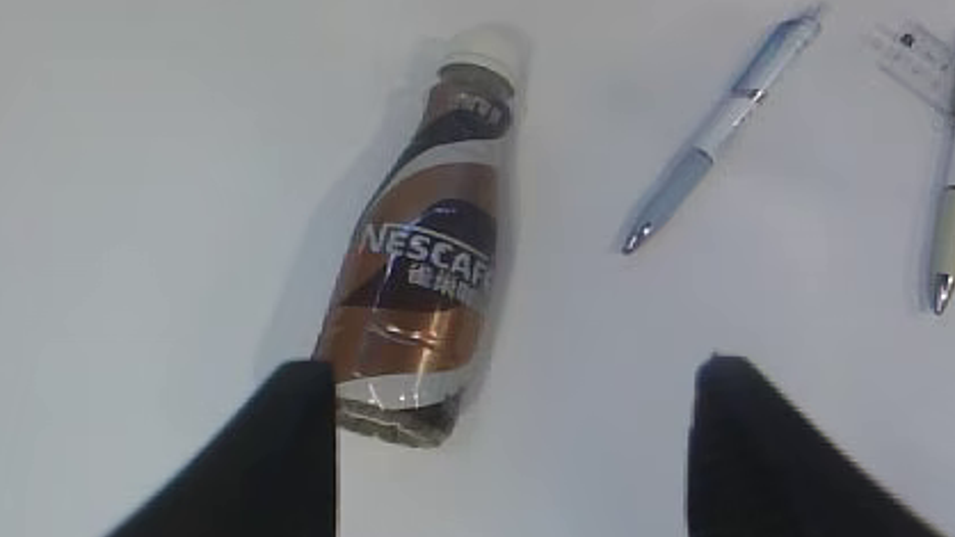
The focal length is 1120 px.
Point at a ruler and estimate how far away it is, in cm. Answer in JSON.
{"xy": [915, 55], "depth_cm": 50.4}
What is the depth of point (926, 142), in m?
0.49
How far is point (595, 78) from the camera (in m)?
0.49
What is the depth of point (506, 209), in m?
0.47
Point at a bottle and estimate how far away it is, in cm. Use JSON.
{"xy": [416, 277], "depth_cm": 40.4}
